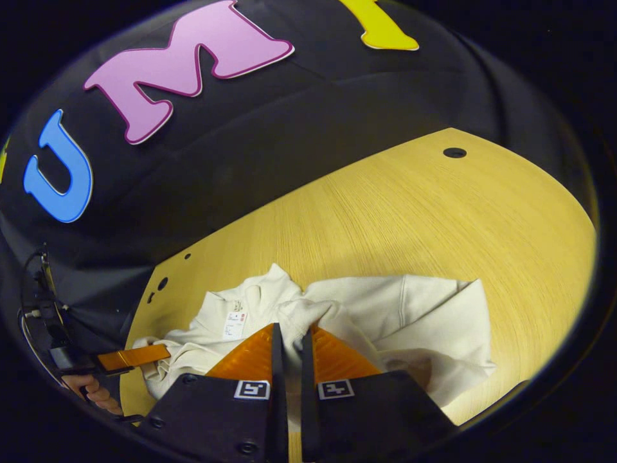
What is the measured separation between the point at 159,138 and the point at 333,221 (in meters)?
0.36

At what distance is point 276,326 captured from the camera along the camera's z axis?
5.12 inches

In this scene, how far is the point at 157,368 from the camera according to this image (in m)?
0.16

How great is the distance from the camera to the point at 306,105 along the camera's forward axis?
33.9 cm

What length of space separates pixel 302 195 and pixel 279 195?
0.178 ft

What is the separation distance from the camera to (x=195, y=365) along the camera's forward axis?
0.626ft

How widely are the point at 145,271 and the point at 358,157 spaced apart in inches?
27.81

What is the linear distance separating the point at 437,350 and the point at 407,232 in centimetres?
19.1

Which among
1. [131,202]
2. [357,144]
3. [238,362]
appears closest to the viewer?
[238,362]

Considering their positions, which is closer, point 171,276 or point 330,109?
point 330,109

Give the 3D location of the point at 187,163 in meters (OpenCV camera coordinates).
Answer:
(-0.220, -0.147, 0.317)

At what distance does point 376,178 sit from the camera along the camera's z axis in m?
0.40

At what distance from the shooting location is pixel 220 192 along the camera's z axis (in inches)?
15.78

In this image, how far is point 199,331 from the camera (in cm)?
27.6

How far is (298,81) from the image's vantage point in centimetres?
29.5

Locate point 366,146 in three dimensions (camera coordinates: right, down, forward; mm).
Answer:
(145, -234, 452)

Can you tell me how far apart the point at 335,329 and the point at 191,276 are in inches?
16.98

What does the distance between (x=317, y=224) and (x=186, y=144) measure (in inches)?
11.62

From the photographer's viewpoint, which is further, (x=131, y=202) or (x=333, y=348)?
(x=131, y=202)

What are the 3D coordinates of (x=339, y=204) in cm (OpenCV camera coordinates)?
(6.0, -6.0, 39.6)

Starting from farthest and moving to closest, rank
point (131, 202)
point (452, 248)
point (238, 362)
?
point (131, 202), point (452, 248), point (238, 362)

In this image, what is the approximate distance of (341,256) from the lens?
0.988 ft

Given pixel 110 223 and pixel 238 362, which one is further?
pixel 110 223
